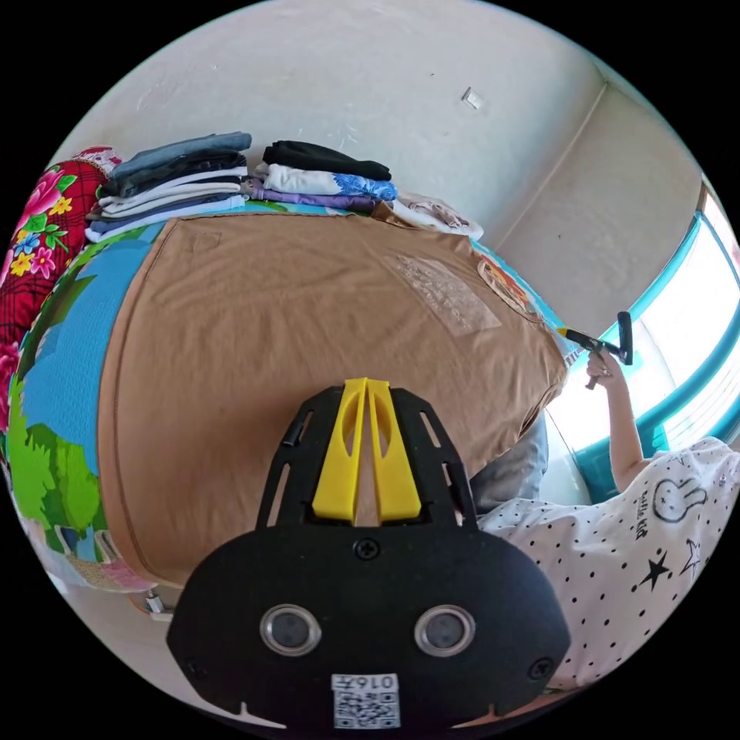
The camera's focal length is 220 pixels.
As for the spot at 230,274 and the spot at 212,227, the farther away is the spot at 212,227.
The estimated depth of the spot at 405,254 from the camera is 46 centimetres.
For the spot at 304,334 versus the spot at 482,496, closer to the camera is the spot at 304,334.
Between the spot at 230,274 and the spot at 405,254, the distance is 37 centimetres.
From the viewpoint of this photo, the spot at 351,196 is 53 centimetres away.
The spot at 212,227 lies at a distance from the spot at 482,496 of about 88 centimetres.
